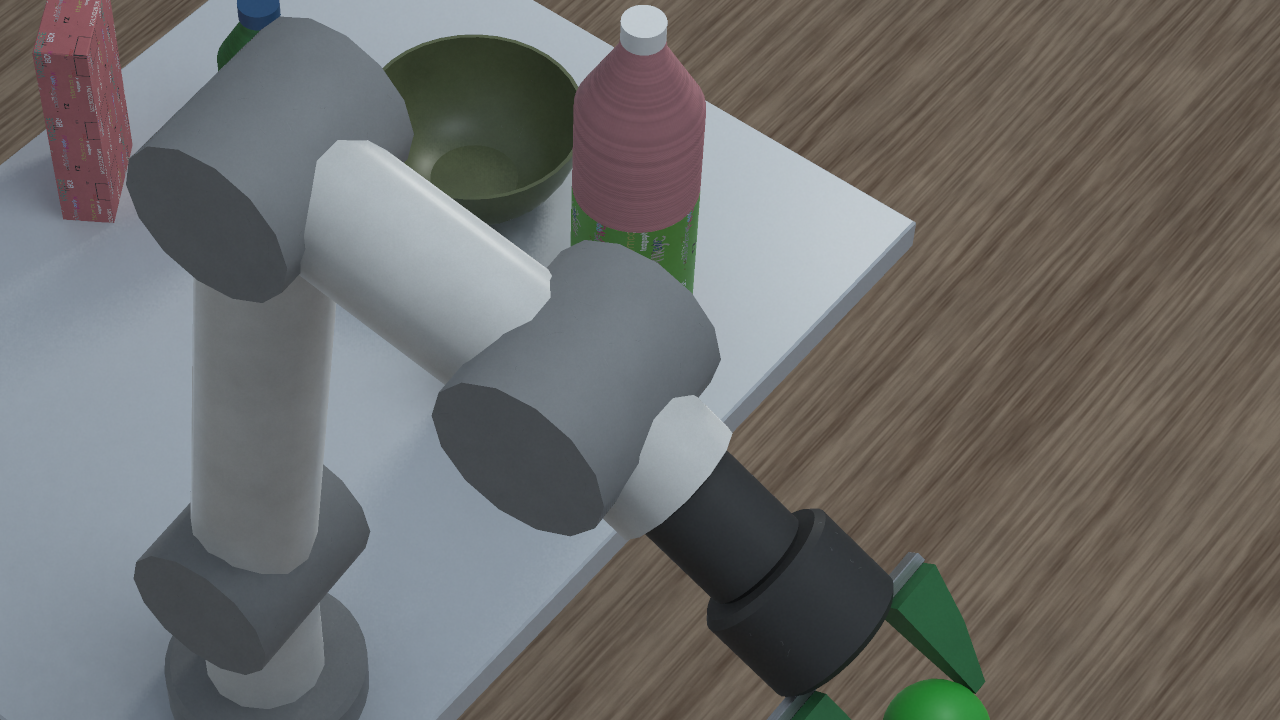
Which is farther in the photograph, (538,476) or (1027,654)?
(1027,654)

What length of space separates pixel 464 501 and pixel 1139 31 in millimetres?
1454

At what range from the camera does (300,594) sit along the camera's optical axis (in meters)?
1.754

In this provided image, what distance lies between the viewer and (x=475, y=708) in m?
2.639

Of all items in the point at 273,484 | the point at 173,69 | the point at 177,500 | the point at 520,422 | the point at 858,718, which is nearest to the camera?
the point at 520,422

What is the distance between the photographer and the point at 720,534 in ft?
4.669

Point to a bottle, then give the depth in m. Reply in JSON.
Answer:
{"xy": [640, 149], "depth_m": 1.893}

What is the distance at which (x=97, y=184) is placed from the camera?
2.115m

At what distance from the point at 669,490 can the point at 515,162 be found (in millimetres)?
822

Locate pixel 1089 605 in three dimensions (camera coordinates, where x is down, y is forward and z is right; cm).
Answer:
(23.1, 273.1, 42.3)

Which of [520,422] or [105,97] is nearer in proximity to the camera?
[520,422]

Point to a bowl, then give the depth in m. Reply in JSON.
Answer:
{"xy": [487, 121], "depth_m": 2.209}

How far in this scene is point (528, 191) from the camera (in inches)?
82.27

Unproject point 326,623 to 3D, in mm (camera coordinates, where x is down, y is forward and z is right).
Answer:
(172, 1896, -205)

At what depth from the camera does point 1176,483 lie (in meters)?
2.823

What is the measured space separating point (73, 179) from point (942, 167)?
1.208 m

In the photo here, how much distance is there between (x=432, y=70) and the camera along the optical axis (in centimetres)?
219.0

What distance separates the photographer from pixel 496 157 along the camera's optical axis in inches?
86.49

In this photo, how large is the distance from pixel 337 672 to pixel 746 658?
0.494 m
